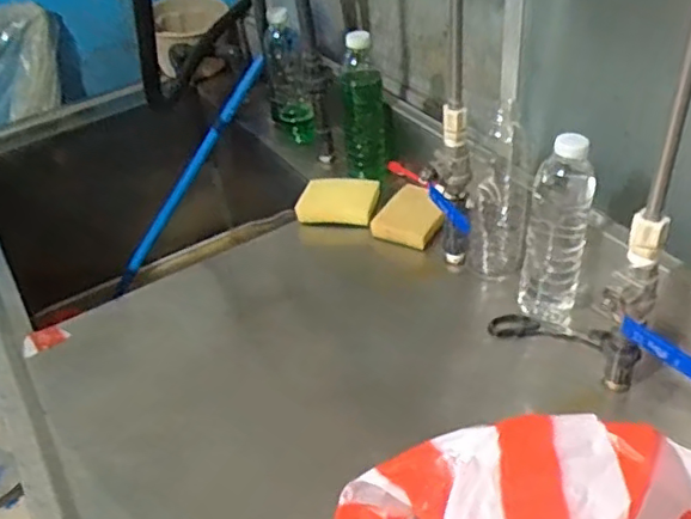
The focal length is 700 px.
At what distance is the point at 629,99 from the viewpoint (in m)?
0.758

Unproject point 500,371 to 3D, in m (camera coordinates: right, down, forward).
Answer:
(0.183, 0.132, 0.829)

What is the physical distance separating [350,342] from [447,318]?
0.128 metres

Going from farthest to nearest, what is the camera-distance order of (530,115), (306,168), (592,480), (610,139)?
1. (306,168)
2. (530,115)
3. (610,139)
4. (592,480)

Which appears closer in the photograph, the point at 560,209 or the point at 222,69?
the point at 560,209

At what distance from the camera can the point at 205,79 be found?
131.6cm

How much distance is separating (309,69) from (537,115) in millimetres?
318

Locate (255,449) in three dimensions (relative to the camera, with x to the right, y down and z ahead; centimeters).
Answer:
(-10.7, 22.4, 83.2)

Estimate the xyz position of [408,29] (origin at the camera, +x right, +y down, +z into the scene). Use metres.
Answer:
(0.099, -0.363, 1.109)

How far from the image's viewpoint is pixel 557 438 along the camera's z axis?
353 mm

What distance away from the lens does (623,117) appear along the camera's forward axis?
0.769 metres

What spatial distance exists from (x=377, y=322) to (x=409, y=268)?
81 mm

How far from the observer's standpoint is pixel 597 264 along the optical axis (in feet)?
2.455

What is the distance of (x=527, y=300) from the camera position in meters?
0.783

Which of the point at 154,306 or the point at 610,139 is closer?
the point at 610,139

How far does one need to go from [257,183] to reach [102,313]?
2.653 feet

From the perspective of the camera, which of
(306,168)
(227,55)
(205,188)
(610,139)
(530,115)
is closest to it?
(610,139)

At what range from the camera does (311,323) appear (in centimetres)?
91.9

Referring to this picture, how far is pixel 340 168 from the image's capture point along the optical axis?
1.074m

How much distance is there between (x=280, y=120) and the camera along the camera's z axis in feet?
3.746

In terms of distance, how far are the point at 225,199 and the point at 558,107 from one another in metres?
0.911

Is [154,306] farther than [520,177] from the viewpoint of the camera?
Yes

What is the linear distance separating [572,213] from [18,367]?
25.64 inches
